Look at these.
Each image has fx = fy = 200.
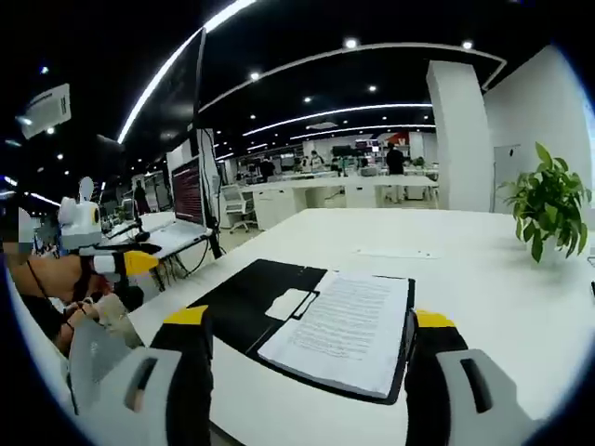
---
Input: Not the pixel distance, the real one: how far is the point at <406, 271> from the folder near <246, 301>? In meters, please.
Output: Roughly 0.409 m in a straight line.
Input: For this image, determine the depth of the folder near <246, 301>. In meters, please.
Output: 0.430 m, roughly.
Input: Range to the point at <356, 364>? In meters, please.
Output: Maybe 0.230 m.
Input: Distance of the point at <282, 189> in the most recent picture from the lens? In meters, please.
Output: Depth: 2.783 m.
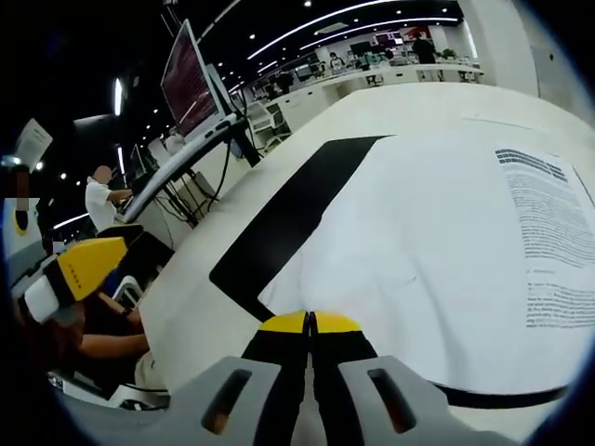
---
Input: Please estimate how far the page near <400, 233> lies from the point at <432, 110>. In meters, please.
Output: It's about 0.377 m.
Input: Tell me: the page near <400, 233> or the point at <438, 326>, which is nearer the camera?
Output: The point at <438, 326> is nearer the lens.
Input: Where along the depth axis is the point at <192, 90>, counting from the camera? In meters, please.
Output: It's roughly 0.275 m from the lens.
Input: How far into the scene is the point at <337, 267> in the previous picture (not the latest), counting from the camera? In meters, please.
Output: Somewhere near 0.540 m.
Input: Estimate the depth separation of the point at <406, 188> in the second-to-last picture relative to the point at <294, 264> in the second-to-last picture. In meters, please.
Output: It's 3.706 m deeper.
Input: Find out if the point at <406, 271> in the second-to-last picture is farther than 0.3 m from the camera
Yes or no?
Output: Yes
